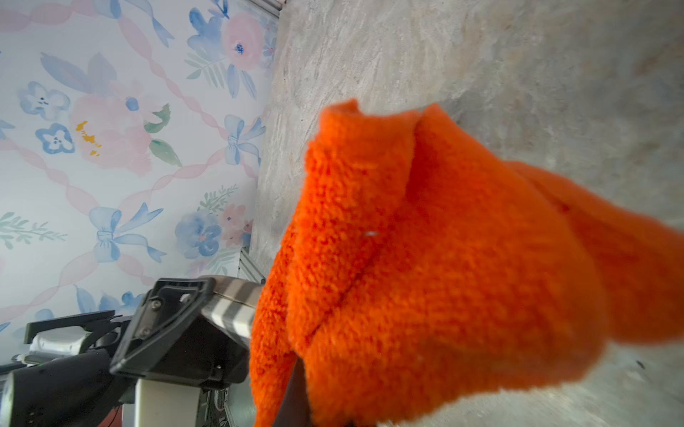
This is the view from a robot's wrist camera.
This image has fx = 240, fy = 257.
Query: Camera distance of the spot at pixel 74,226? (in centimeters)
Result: 58.0 cm, roughly.
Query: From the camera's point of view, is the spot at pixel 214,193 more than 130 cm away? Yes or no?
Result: No
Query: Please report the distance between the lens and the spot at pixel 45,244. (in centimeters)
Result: I'd estimate 55.7 cm.
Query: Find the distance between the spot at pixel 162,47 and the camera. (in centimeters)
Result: Depth: 61.7 cm.
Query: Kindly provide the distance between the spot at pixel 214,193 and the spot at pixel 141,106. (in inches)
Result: I get 10.7 in.
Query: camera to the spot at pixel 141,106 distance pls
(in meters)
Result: About 0.613 m from the camera.
